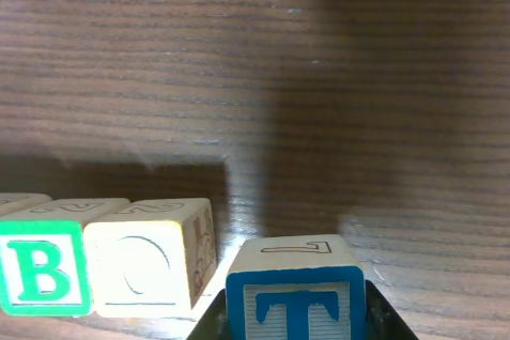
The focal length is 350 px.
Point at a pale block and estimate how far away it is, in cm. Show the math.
Location: (296, 299)
Opposite edges: (228, 312), (365, 309)
Size in pixels = sqrt((365 - 228)**2 + (312 - 309)**2) = 137 px
Real size ~ 2.9 cm
Depth = focal length * real size / size in pixels = 350 * 2.9 / 137 = 7.4 cm
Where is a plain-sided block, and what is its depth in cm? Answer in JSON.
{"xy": [149, 242], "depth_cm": 9.9}
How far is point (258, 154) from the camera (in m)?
0.122
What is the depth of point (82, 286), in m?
0.103
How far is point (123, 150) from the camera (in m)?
0.125
